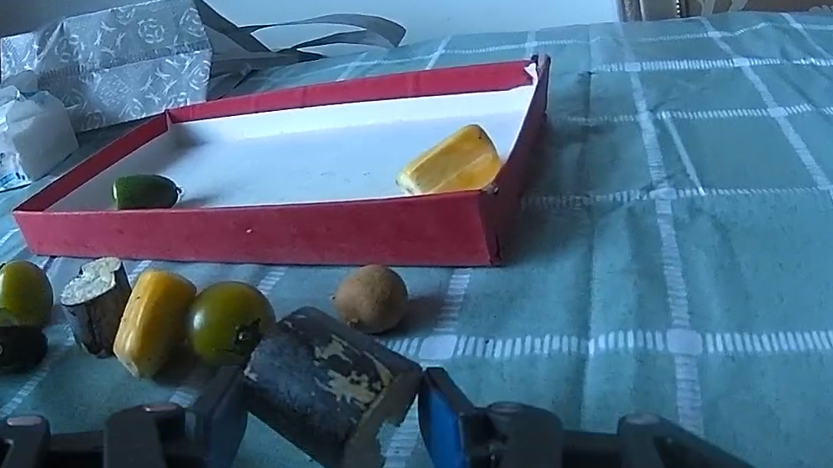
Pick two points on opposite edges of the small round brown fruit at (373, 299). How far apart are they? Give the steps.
Real size ~ 2.6 cm
Endpoints: (349, 275), (398, 324)
Apparent size = sqrt((398 - 349)**2 + (324 - 275)**2) = 69 px
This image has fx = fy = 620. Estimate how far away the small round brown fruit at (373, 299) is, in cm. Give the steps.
Distance from the camera = focal length * real size / apparent size = 620 * 2.6 / 69 = 23.4 cm
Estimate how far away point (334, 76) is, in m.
0.610
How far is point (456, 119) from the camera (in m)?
0.407
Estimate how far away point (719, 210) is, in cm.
24.2
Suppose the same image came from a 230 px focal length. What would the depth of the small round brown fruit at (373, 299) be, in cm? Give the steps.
Distance from the camera = focal length * real size / apparent size = 230 * 2.6 / 69 = 8.7 cm
